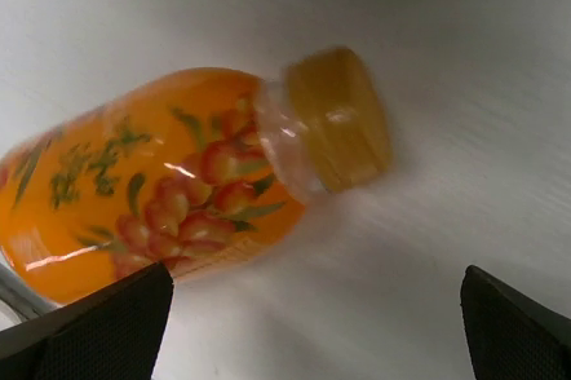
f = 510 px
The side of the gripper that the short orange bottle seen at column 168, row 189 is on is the left.
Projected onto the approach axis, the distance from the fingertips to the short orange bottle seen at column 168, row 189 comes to 6 millimeters.
